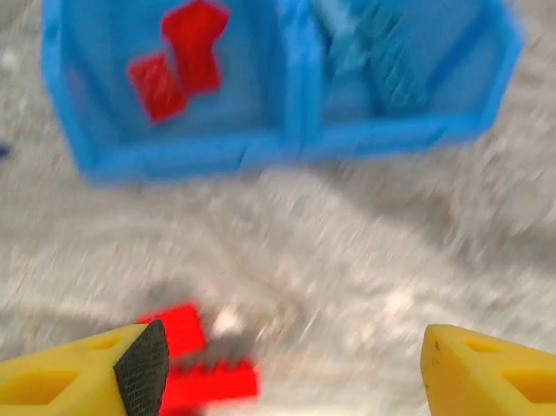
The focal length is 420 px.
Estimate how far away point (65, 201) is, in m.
0.319
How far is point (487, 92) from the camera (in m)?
0.304
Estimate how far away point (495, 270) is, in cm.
34.0
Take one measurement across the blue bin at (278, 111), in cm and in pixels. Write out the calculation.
Actual size: about 30.2 cm
Edge pixels: (42, 60), (515, 60)
Size in pixels = 515 - 42 = 473 px
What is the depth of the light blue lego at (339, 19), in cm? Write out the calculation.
Actual size: about 2.6 cm
Edge pixels: (322, 24), (352, 16)
Size in pixels = sqrt((352 - 322)^2 + (24 - 16)^2) = 31 px
Distance = focal length * actual size / size in pixels = 420 * 2.6 / 31 = 35.2 cm
